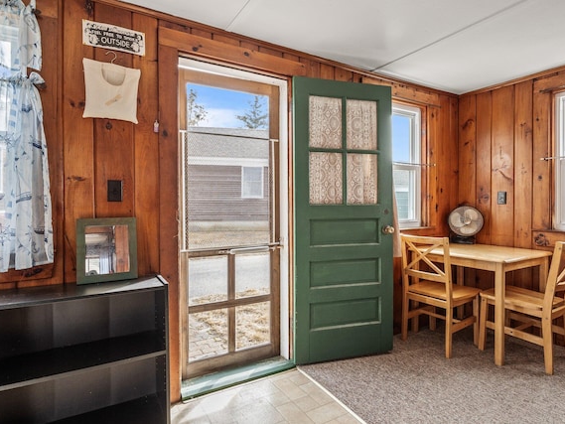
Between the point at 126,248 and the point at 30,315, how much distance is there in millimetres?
520

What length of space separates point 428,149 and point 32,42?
3209 mm

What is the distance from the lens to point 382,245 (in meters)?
2.67

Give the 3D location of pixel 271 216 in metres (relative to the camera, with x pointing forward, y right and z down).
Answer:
(2.57, -0.08, 0.04)

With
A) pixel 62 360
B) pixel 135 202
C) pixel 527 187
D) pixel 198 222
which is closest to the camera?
pixel 62 360

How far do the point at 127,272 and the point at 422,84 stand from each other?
3029 millimetres

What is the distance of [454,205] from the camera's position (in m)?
3.62

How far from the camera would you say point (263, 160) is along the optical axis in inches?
98.9

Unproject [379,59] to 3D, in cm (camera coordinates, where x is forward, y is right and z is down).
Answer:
(267, 76, -119)

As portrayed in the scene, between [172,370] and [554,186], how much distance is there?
3325 mm

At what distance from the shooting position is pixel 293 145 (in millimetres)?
2423

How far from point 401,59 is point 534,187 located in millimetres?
1657

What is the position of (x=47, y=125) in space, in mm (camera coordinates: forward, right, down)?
(1681, -1188, -436)

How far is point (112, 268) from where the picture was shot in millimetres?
1743

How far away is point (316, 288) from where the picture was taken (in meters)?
2.49

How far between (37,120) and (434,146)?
3269 mm

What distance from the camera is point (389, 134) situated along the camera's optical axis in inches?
107

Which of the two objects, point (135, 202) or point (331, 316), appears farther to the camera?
point (331, 316)

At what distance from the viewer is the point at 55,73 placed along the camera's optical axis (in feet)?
5.59

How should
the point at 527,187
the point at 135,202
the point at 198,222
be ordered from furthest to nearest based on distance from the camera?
the point at 527,187
the point at 198,222
the point at 135,202

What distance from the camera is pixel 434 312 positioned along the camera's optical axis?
308cm

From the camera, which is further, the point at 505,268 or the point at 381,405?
the point at 505,268

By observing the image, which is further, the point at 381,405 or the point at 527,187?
the point at 527,187
